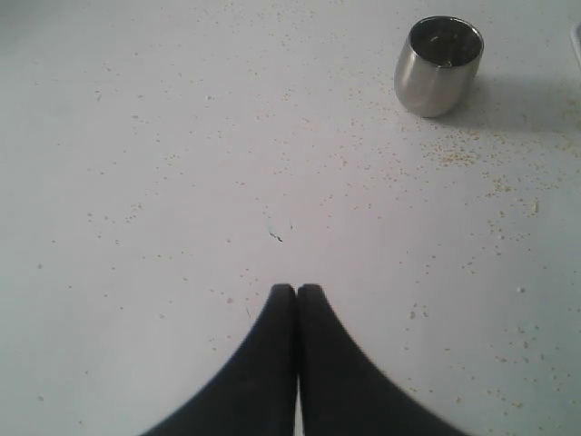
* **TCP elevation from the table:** 24.5 cm
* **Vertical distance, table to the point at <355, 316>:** 0.0 cm
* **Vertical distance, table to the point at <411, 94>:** 3.1 cm
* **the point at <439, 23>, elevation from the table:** 6.8 cm
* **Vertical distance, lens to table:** 36.5 cm
